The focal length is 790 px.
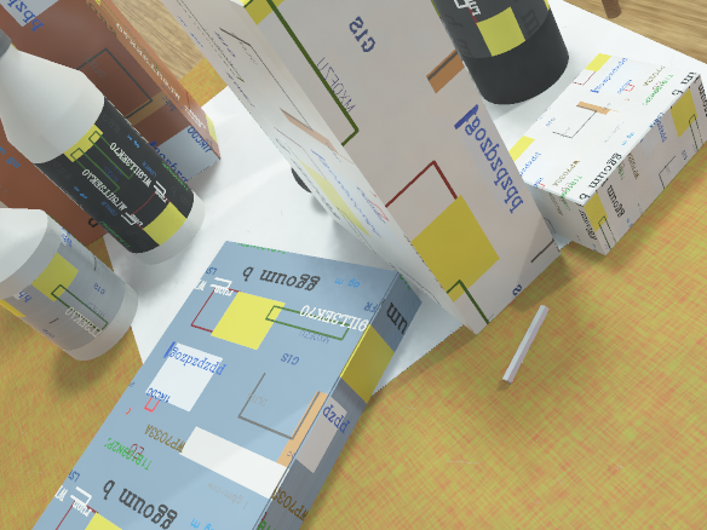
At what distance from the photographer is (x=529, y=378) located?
382 mm

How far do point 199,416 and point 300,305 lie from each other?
0.08 metres

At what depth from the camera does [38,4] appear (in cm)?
53.0

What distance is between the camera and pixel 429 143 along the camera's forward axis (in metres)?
0.34

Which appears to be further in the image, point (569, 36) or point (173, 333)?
point (569, 36)

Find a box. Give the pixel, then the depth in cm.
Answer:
[611,147], 38.8 cm

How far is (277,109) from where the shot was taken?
373mm

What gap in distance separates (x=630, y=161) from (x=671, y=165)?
0.113 feet

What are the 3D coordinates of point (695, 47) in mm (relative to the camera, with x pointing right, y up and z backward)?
(609, 388, -1443)

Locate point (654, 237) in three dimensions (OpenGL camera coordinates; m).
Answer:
(0.147, 0.013, -0.396)

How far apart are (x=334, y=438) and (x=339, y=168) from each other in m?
0.14

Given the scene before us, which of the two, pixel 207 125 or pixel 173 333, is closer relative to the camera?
pixel 173 333

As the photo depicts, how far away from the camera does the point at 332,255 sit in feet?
1.65

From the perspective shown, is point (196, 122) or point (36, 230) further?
point (196, 122)

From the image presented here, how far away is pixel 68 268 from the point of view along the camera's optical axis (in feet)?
1.72

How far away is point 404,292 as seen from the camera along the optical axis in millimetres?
431

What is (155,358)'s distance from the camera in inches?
18.94

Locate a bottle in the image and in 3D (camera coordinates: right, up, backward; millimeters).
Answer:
(44, 276), at (-202, -8, -511)

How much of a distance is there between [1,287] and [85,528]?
172mm
